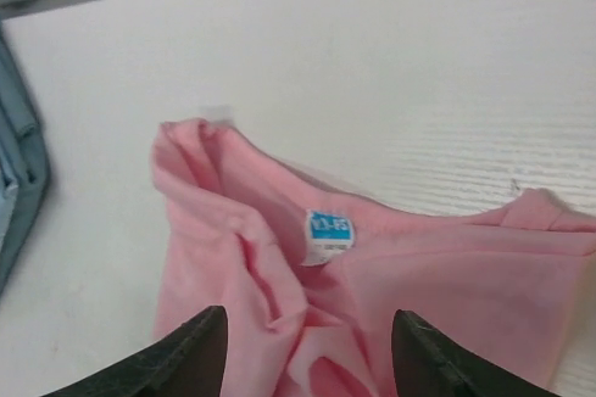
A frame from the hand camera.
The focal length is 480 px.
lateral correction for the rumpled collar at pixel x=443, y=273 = Right
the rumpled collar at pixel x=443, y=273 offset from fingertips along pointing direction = 3.5cm
